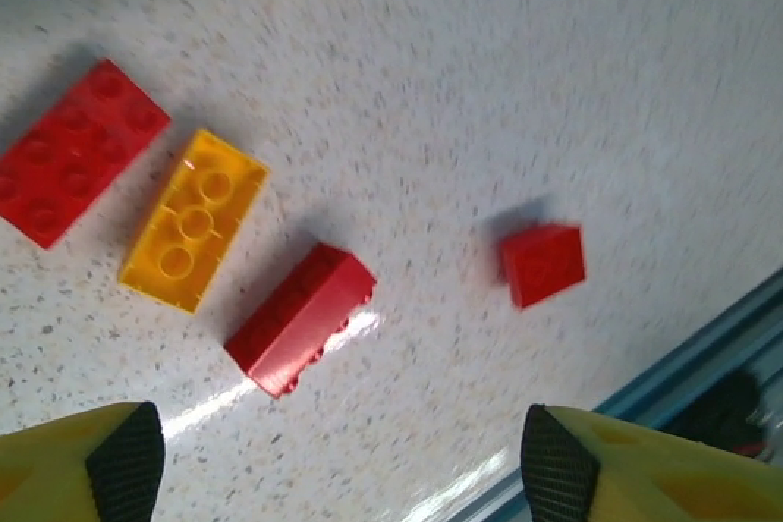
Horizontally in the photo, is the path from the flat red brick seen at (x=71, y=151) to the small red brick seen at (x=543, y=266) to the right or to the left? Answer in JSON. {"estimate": "right"}
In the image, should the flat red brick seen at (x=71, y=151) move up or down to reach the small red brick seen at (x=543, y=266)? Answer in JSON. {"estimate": "down"}
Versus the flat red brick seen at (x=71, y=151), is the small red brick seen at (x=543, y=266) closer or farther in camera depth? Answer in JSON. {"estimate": "farther"}
